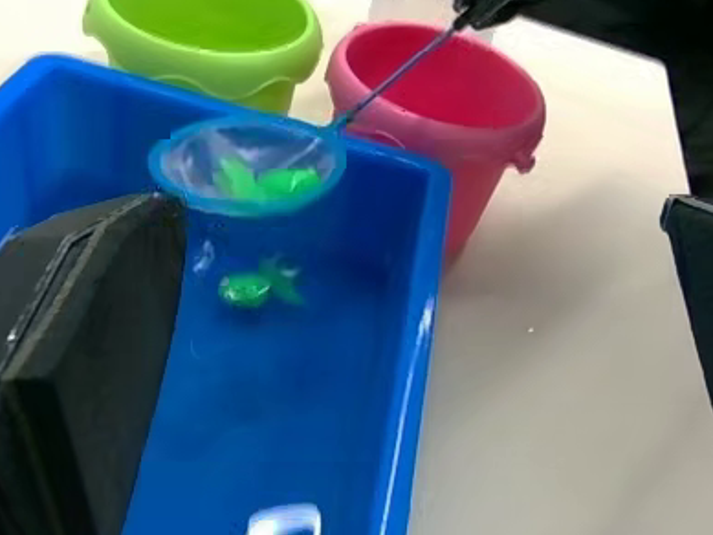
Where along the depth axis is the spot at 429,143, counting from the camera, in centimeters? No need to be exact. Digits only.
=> 32
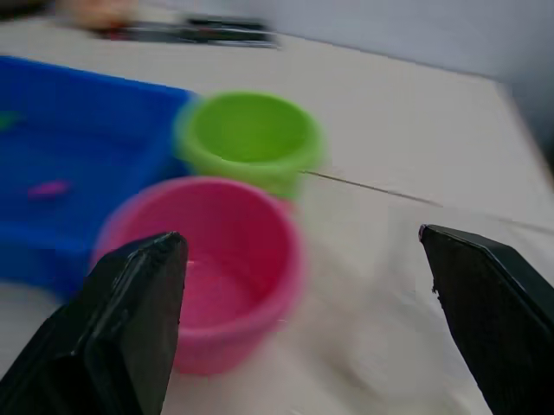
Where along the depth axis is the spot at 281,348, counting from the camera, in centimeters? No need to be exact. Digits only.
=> 23
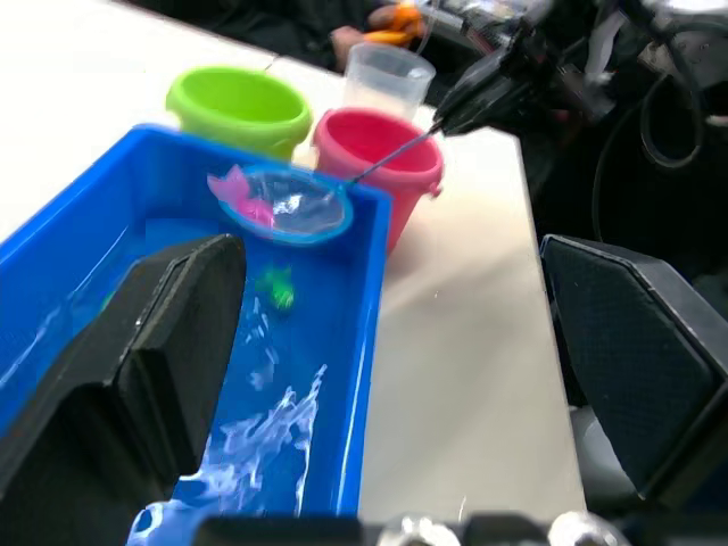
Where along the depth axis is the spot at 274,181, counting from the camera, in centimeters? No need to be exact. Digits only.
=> 31
